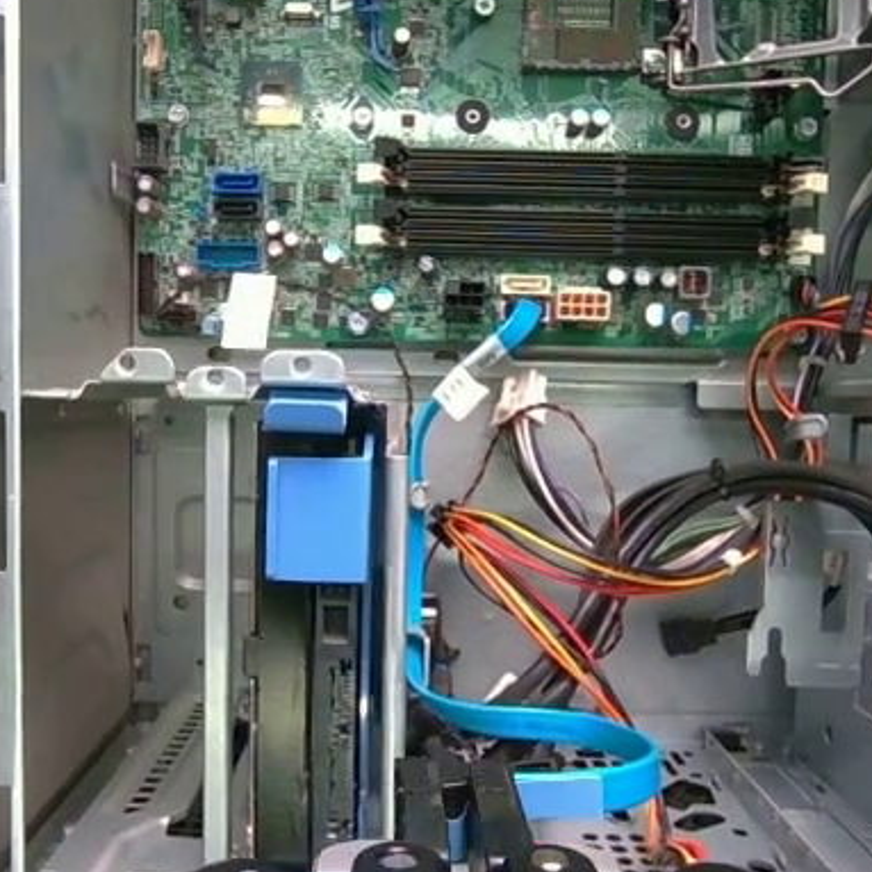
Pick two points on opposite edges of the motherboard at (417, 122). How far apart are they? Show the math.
Actual size ≈ 24.2 cm
Edges: (137, 122), (823, 122)
Size in the image = 823 - 137 = 686 px
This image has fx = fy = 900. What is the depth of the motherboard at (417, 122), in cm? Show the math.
Distance = focal length × actual size / size in the image = 900 × 24.2 / 686 = 31.7 cm
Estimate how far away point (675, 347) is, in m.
0.326
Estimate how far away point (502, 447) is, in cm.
33.6
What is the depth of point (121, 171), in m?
0.312
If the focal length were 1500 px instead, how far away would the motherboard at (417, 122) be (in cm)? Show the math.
Distance = focal length × actual size / size in the image = 1500 × 24.2 / 686 = 52.9 cm
